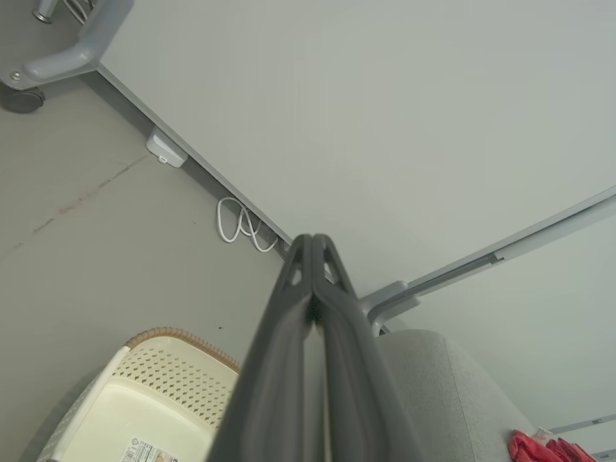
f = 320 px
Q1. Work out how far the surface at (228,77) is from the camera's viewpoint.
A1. 64.1 cm

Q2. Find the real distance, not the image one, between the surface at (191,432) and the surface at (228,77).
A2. 64.9 cm

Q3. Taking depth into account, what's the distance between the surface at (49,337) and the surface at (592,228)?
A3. 111.3 cm

